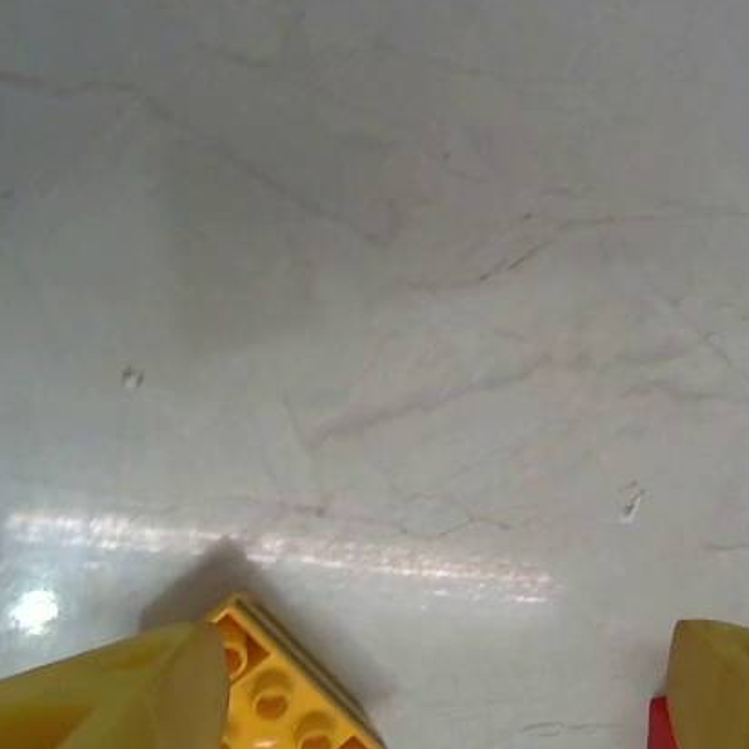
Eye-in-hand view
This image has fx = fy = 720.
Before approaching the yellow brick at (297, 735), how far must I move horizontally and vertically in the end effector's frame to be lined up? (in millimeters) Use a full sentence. To center the yellow brick at (297, 735) on the tool axis, the gripper moves 34 mm to the left and 73 mm down.
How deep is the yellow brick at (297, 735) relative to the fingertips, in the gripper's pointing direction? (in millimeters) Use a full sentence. The gripper's remaining advance to be level with the yellow brick at (297, 735) is 46 mm.
